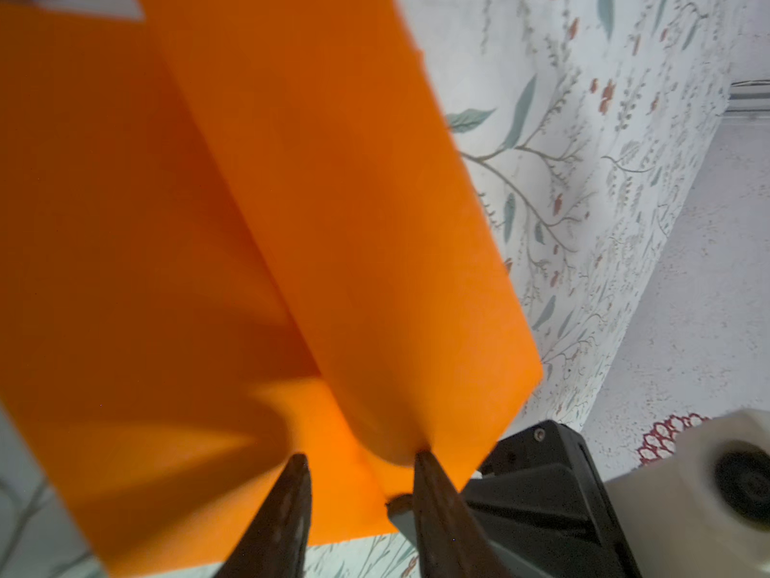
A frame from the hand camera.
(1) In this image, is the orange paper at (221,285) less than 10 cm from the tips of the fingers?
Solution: yes
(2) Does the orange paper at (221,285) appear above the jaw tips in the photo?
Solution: yes
